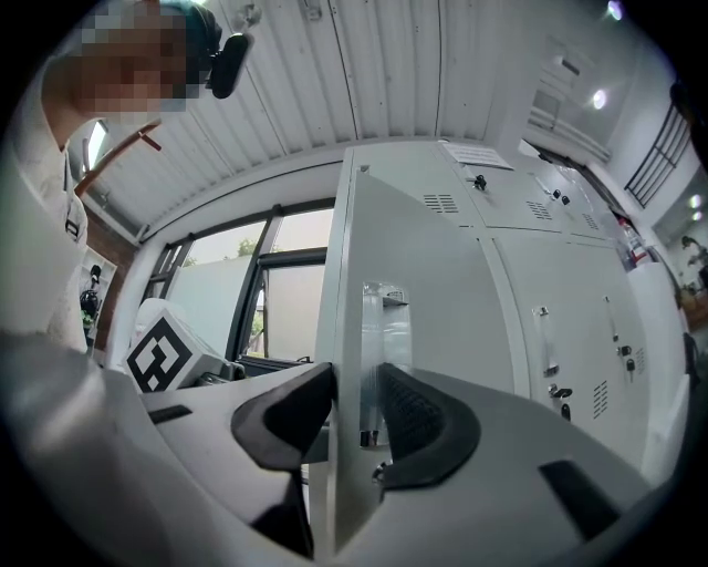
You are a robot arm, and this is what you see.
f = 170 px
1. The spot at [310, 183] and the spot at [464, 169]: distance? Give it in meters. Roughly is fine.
1.44 m
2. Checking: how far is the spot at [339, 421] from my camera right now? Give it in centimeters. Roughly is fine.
9 cm
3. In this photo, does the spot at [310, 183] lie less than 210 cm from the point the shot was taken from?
yes
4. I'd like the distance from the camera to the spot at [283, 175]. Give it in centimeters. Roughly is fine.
136 cm
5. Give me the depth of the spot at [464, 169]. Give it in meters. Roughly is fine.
0.37 m
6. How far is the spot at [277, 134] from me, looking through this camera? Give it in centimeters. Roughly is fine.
118 cm
